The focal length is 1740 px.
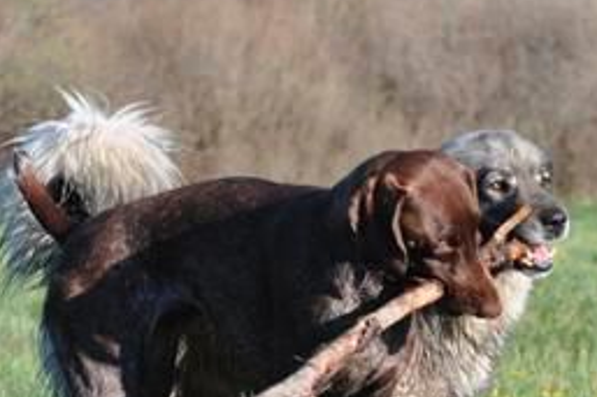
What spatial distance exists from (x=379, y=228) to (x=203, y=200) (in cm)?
86

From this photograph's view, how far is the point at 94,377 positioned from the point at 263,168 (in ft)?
99.8

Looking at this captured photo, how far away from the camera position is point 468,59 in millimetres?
41125

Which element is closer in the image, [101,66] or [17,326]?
[17,326]

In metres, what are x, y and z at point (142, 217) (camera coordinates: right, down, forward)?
(-0.54, 0.06, 6.06)

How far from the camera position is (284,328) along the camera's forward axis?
5.70 metres

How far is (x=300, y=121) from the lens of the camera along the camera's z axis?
3742 centimetres

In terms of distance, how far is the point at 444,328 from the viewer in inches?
272

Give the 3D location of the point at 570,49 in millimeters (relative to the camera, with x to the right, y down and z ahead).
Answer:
(6426, -3521, 41014)

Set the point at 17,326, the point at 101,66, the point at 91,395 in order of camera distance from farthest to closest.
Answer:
the point at 101,66, the point at 17,326, the point at 91,395

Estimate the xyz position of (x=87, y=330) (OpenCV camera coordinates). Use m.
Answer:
(-0.71, 0.45, 5.95)

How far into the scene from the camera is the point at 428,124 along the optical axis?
132 ft

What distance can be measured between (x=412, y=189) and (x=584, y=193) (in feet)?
112

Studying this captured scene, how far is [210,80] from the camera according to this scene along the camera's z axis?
37396 mm

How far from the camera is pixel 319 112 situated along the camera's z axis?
3749cm

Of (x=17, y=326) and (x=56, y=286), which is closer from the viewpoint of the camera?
(x=56, y=286)

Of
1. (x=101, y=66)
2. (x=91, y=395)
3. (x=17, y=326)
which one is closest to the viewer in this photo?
(x=91, y=395)

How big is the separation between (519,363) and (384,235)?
17.1 feet

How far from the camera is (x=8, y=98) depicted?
3470cm

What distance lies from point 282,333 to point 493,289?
2.42 feet

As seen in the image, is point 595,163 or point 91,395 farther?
point 595,163

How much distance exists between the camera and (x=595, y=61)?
40.7 m

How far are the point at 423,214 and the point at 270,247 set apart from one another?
2.03 feet
